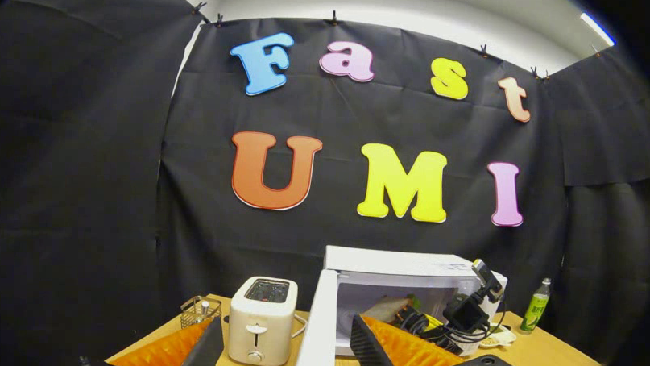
In this image, the depth of pixel (240, 115) is roughly 34.2in.
The camera sees pixel (334, 115) at a depth of 35.9in.
In this image, pixel (373, 96) is behind pixel (329, 276) by roughly 21.3in.
The segment joining pixel (329, 276) and pixel (355, 265) has a length of 3.7in.
Of pixel (355, 265) and pixel (449, 131), the one sitting further away is pixel (449, 131).
From the lens, pixel (445, 229) is about 33.3in away.
